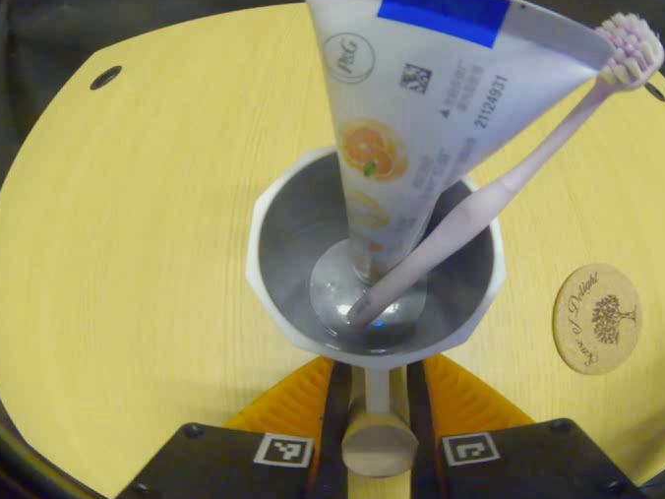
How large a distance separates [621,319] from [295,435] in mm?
256

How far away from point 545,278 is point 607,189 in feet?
0.442

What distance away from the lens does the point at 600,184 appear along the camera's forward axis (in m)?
0.207

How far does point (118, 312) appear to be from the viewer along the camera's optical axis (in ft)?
0.668

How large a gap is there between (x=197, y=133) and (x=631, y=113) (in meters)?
0.523

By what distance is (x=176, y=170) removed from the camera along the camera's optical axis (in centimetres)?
23.8

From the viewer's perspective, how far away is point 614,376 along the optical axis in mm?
154

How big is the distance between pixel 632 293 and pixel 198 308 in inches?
13.52

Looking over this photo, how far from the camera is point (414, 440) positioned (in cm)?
7.7

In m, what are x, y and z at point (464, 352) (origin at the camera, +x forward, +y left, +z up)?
(0.180, -0.082, -0.078)

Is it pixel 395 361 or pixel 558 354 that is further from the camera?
pixel 558 354

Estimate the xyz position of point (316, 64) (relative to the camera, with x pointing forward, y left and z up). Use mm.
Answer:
(269, 24, 211)

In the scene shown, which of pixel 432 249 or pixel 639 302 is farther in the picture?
pixel 639 302

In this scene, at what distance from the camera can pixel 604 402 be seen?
0.489ft

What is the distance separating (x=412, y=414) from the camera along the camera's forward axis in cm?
9.2

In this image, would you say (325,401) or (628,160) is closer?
(325,401)

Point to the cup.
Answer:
[290,243]

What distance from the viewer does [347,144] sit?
72 millimetres
